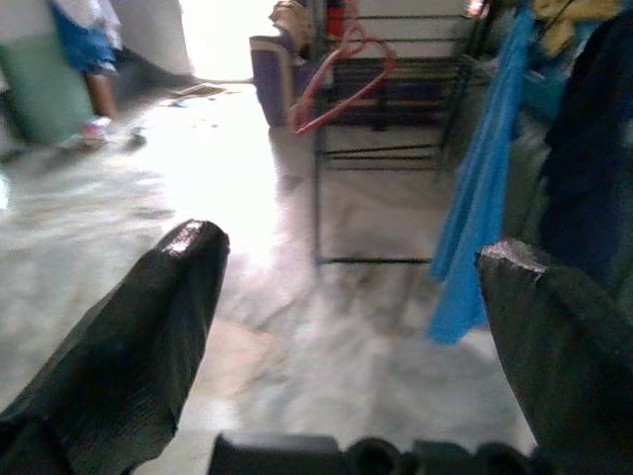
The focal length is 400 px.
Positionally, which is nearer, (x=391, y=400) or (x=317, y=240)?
(x=391, y=400)

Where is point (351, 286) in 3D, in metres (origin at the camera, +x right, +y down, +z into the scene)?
(0.100, 0.145, 1.153)

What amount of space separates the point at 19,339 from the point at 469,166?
44.53 inches

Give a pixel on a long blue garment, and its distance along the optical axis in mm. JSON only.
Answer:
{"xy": [480, 189], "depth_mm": 610}

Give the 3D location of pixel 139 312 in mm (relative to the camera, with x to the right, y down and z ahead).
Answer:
(-28, 12, 63)

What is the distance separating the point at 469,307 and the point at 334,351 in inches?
16.27

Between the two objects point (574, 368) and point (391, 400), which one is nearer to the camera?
point (574, 368)

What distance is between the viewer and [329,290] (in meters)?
1.139

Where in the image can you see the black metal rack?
[386, 148]

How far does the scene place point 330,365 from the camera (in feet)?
3.070

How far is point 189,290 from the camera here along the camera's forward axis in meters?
0.075

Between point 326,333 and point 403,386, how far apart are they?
8.77 inches

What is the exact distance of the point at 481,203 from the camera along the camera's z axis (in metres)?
0.607

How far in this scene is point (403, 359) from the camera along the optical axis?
0.945m

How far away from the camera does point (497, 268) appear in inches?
3.57

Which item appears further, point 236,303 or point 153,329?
point 236,303

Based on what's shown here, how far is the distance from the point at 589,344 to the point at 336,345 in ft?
3.129

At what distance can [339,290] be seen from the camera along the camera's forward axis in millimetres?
1138

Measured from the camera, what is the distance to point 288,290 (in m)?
1.141
